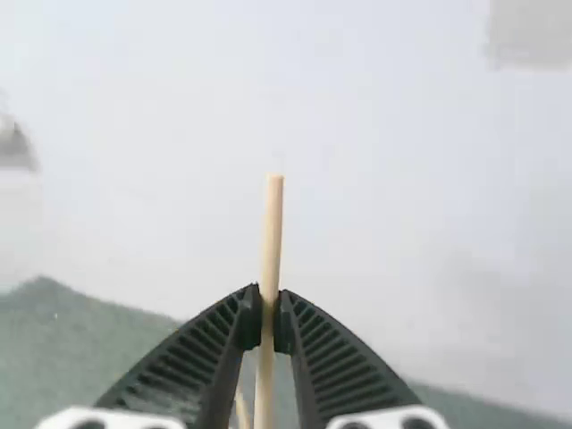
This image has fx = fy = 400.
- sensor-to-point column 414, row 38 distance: 0.331 meters.
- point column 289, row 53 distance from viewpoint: 0.370 meters.
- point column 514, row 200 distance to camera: 0.372 meters.
